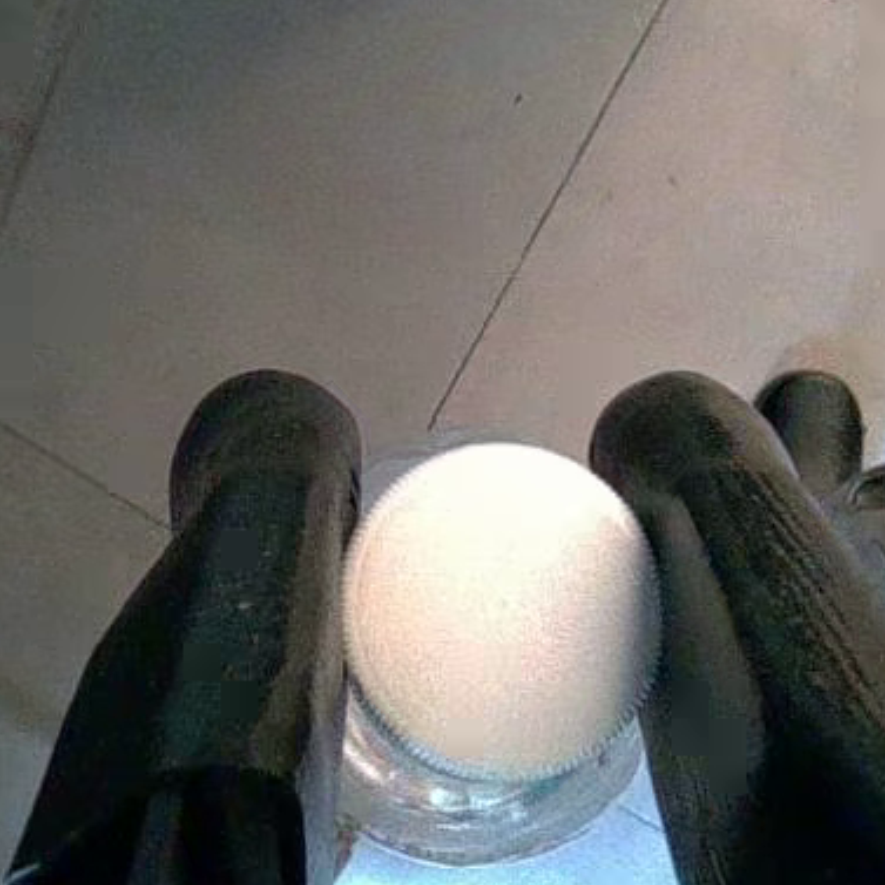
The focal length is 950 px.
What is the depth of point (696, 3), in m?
0.596
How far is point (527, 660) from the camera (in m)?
0.078
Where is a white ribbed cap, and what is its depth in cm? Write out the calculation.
Position in the image: (498, 569)
Endpoints: (501, 444), (501, 778)
Apparent size = 778 − 444 = 334 px
True size ≈ 2.8 cm
Depth = focal length × true size / apparent size = 950 × 2.8 / 334 = 8.0 cm
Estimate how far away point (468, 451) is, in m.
0.085
